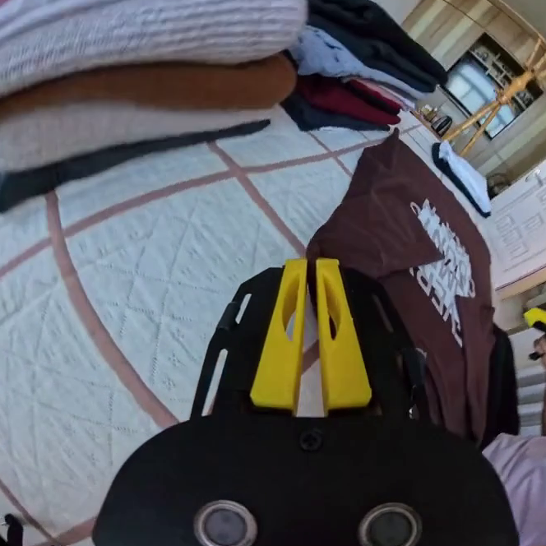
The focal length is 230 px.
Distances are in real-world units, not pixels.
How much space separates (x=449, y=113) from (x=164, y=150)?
3961mm

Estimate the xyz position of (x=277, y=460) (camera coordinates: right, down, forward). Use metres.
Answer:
(0.000, 0.044, 0.044)

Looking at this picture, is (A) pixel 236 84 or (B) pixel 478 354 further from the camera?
(B) pixel 478 354

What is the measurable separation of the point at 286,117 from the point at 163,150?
9.07 inches

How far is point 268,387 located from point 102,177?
23.2cm

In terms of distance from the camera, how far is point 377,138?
456 mm

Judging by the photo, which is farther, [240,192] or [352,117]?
[352,117]

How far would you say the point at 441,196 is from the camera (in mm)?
443

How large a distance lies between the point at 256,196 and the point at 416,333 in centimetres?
23.5

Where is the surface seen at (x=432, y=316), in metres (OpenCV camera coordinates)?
(0.203, 0.058, 0.248)

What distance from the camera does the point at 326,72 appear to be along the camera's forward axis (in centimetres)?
23.5

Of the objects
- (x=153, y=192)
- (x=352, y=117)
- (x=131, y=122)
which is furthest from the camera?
(x=352, y=117)

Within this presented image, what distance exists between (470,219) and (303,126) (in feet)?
1.80

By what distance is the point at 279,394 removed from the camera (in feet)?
0.21

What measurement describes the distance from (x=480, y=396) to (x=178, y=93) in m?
0.53

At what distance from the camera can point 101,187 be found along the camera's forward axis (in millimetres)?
172

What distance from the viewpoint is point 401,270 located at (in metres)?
0.26

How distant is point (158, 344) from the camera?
0.482 feet

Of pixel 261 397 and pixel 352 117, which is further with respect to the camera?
pixel 352 117

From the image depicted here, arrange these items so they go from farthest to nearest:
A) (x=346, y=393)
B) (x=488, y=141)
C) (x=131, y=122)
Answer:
(x=488, y=141) → (x=131, y=122) → (x=346, y=393)

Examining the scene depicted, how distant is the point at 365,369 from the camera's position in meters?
0.07

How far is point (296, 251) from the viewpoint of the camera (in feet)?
0.73

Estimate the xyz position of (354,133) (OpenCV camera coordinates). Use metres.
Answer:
(0.167, -0.295, 0.411)
